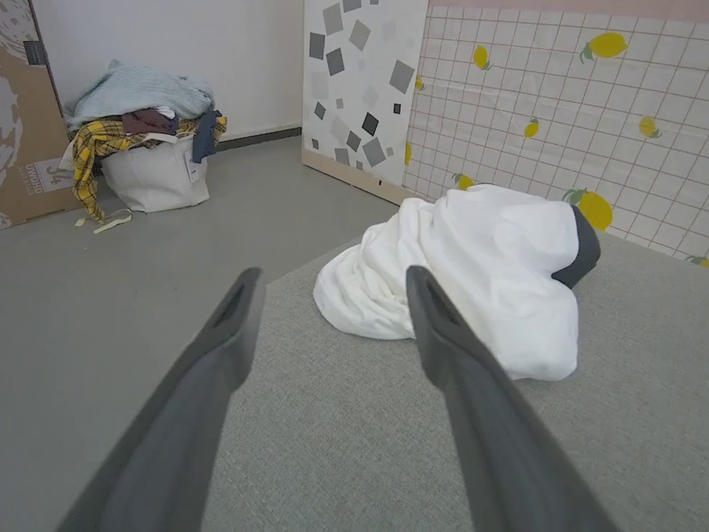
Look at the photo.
What is the distance between the camera and the point at (415,100)? A rough figure will do.
116cm
The white bag at (153,176) is how far from the camera? A rough figure will do.
114cm
depth of the point at (620,196)
A rough figure will do.
90cm
